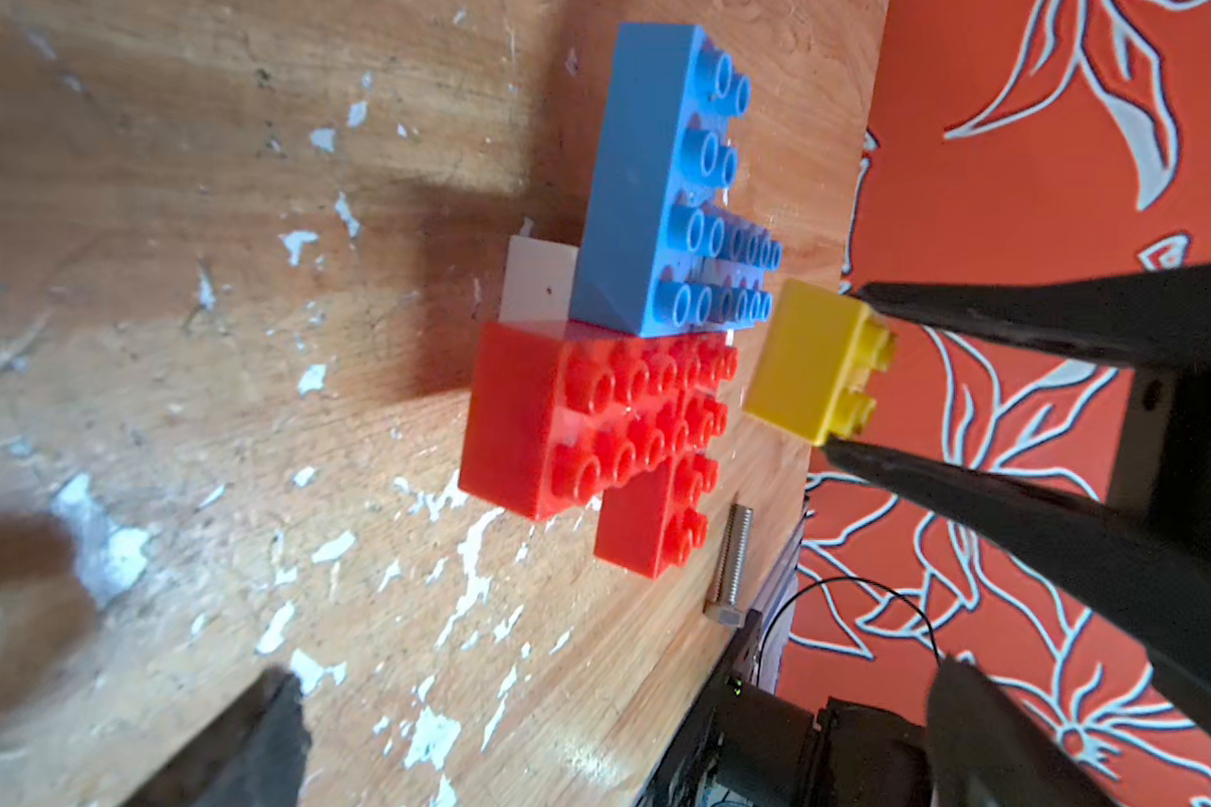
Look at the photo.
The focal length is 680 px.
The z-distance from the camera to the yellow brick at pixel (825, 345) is 6.5 inches.
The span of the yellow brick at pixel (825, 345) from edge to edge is 1.0 inches.
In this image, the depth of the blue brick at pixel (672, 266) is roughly 6.1 inches.
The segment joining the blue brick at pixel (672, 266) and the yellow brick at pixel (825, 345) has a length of 1.7 inches.
